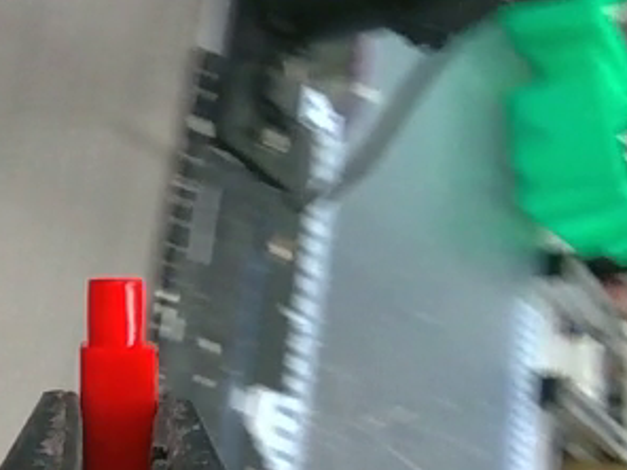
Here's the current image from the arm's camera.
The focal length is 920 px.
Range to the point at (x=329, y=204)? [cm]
I'd say 53.3 centimeters.
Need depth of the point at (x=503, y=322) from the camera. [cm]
Looks like 78.6 centimeters.
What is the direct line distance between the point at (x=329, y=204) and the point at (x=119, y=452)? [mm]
roughly 429 millimeters
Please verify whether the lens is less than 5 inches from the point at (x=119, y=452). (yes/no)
yes
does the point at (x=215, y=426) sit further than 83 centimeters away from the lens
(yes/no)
no
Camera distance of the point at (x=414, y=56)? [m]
Estimated at 0.659 meters.
